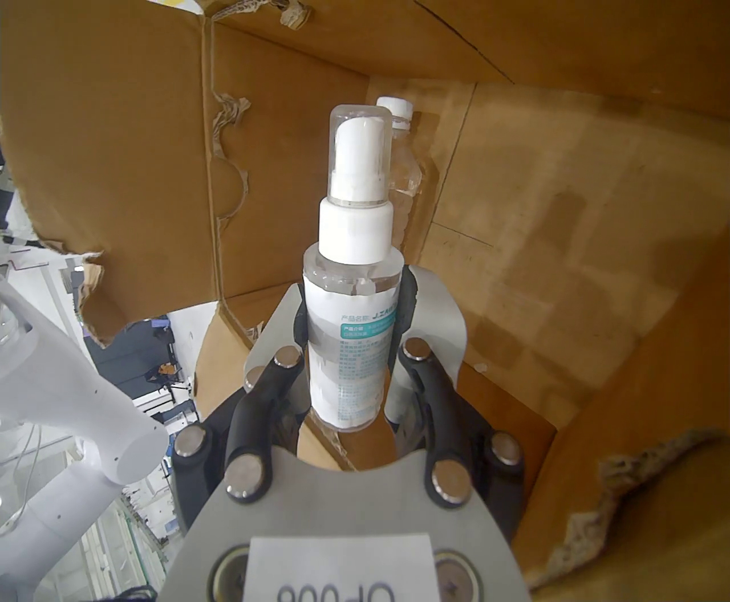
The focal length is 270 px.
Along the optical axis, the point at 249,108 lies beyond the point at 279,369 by 12.8 cm.
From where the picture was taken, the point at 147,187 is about 19.2 cm away.
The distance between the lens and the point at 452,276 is 23.9 cm.
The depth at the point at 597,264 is 16.5 cm.
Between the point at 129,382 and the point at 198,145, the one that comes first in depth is the point at 198,145.
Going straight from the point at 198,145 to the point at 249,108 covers 5.0 cm.
